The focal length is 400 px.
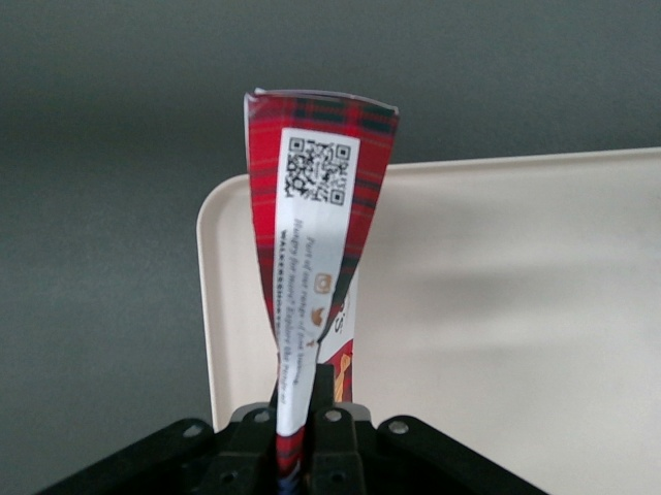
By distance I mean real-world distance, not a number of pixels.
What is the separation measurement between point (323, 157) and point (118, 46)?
9.62 inches

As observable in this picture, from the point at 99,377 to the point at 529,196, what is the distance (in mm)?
309

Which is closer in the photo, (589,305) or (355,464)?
(355,464)

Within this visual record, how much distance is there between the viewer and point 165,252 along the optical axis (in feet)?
0.851

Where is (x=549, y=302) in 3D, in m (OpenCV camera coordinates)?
(0.149, 0.034, 0.274)

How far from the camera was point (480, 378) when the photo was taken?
271 millimetres

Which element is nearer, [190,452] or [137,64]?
[190,452]

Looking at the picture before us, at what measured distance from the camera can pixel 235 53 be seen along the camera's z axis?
261mm

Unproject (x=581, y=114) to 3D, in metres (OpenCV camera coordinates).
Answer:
(0.172, -0.096, 0.275)

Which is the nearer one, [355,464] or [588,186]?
[355,464]

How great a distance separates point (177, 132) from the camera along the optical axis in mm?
259

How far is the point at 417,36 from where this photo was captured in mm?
268

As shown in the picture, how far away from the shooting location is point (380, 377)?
0.267 metres

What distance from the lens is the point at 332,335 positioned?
0.502ft

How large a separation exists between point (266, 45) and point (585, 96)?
0.220m

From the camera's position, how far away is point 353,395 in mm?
266

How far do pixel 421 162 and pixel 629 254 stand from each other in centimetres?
16.0
